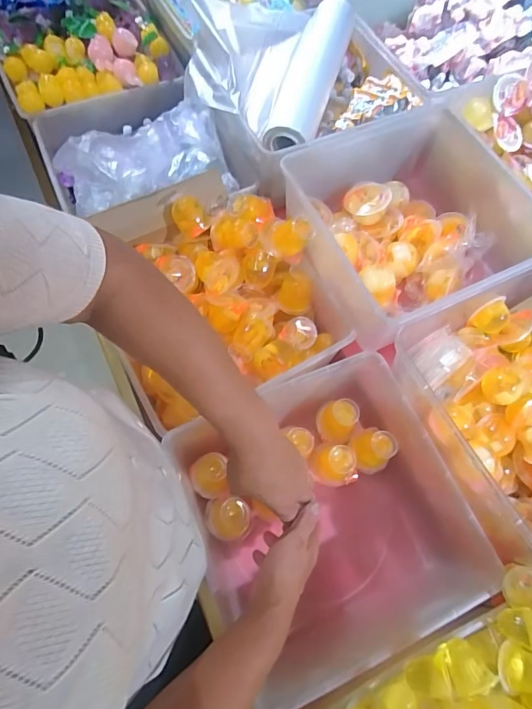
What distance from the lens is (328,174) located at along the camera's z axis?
68.0 cm

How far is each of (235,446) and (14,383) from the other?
0.223 m

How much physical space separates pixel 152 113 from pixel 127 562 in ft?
2.517

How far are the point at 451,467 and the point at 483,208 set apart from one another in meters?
0.418

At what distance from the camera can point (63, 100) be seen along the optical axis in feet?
2.384

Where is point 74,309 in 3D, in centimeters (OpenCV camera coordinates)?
(-14.8, -3.5, 33.6)

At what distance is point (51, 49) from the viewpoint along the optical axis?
0.747 metres

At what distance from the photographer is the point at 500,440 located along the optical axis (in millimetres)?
537

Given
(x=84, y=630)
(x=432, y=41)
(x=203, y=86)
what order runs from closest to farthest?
(x=84, y=630) < (x=203, y=86) < (x=432, y=41)

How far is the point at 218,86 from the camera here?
66.7 centimetres

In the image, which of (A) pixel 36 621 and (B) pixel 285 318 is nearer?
(A) pixel 36 621

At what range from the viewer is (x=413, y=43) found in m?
0.845

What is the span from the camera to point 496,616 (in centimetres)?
46.9

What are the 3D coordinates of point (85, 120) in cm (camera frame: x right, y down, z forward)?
(-31.0, -40.1, 74.5)

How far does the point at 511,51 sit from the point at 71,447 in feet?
3.164

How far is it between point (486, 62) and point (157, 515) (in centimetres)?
93.5

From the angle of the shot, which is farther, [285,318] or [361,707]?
[285,318]

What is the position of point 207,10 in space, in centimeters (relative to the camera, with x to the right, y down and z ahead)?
(-9.5, -55.8, 70.9)

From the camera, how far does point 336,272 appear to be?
0.606 meters

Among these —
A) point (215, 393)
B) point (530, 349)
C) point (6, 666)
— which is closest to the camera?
point (6, 666)

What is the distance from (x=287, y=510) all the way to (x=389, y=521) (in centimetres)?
23.0

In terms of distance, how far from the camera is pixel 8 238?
0.271m
